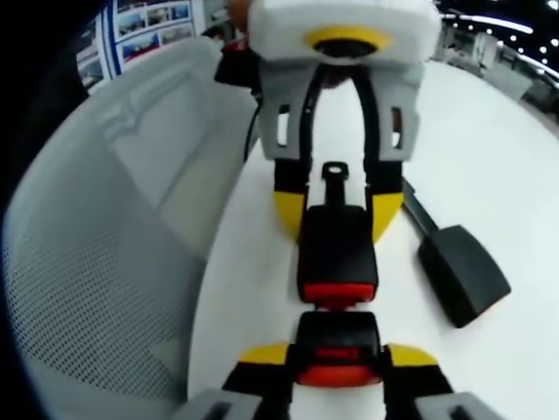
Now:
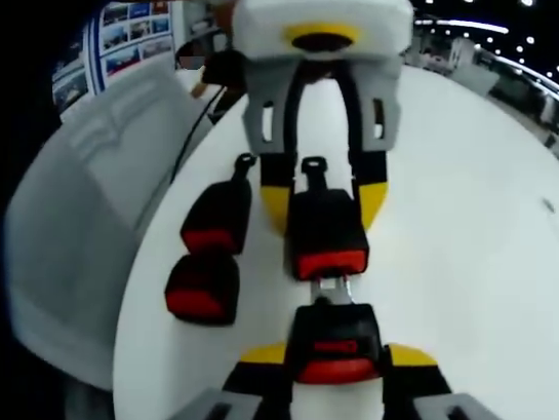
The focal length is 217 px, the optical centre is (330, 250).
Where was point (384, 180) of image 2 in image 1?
moved
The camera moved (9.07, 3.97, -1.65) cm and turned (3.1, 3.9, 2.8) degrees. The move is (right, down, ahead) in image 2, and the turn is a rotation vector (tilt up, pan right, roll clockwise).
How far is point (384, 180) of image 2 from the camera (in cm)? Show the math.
Same point in image 1: it moved, so can't triangulate
Depth ≈ 13.5 cm
